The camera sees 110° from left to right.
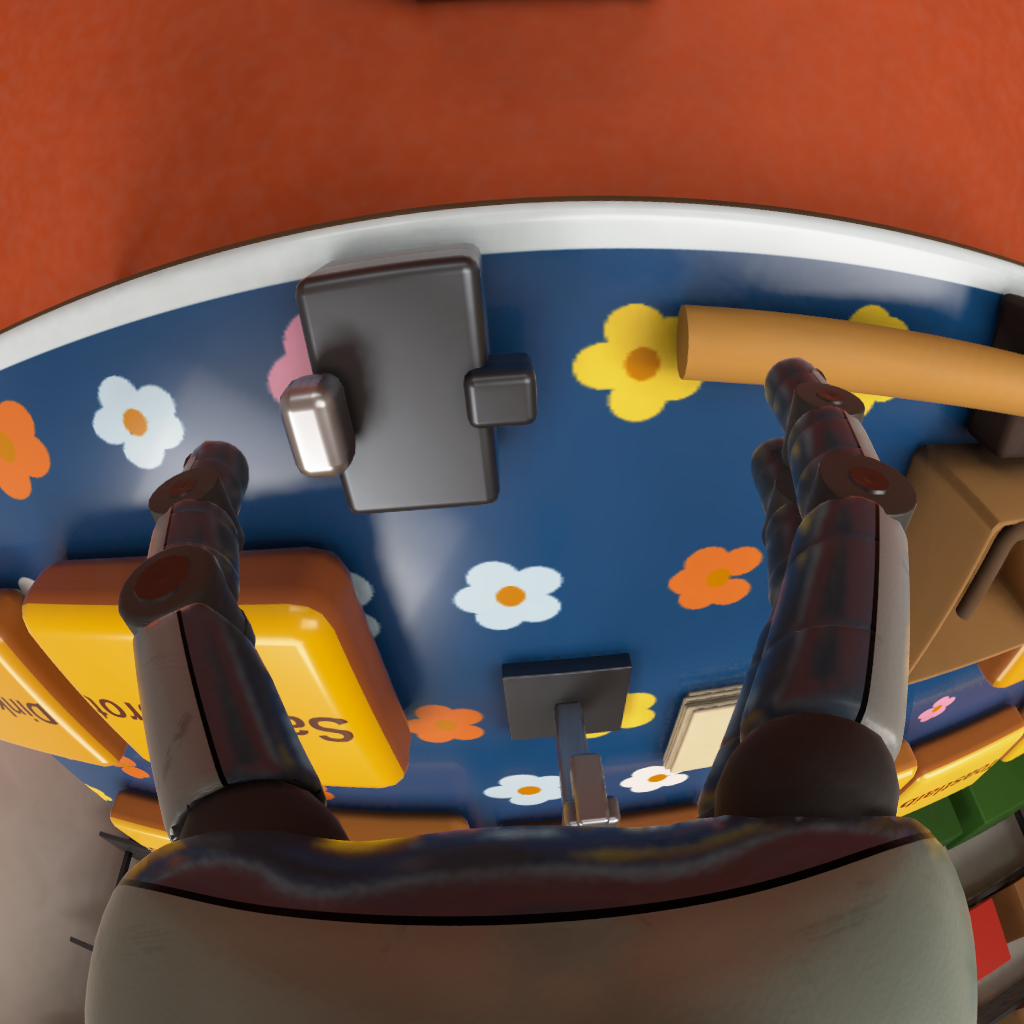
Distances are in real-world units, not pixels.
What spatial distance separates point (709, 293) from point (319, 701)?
0.39m

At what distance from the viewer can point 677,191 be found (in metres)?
0.90

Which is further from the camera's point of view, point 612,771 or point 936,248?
point 612,771

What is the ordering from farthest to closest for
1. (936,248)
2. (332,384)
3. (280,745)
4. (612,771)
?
(612,771), (936,248), (332,384), (280,745)

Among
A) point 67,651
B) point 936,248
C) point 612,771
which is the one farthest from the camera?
point 612,771

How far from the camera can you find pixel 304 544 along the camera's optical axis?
15.25 inches

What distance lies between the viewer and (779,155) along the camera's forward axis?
2.734 ft

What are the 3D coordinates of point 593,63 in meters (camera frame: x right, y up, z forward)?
(0.153, 0.843, 0.740)

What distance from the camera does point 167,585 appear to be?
2.94 inches

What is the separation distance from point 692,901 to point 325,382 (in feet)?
0.79

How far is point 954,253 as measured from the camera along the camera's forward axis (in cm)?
25.4

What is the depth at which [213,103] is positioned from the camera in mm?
723

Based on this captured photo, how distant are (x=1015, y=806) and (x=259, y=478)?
368.7 centimetres

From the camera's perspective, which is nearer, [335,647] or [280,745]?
[280,745]

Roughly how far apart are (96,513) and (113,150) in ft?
3.33

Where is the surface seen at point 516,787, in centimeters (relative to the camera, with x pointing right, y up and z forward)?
(0.6, -37.3, 65.4)

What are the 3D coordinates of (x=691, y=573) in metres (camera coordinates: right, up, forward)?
(0.148, -0.051, 0.420)

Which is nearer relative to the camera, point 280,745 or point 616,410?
point 280,745

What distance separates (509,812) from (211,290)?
75.7cm

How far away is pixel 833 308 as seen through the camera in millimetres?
286

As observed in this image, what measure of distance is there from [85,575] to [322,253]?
335 millimetres

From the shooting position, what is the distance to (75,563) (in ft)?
1.20

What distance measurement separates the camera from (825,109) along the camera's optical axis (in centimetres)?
75.6
